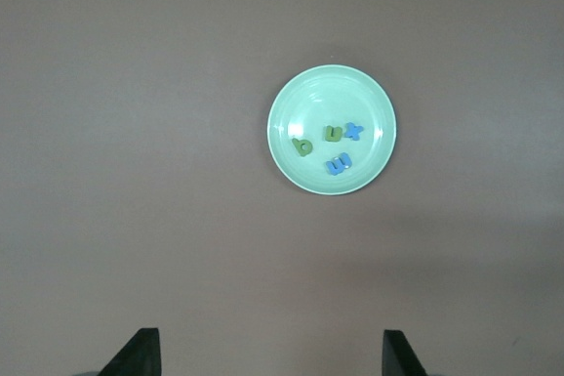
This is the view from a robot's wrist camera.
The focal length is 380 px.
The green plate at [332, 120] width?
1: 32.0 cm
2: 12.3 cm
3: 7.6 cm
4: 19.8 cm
4
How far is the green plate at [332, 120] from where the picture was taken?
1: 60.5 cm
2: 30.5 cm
1
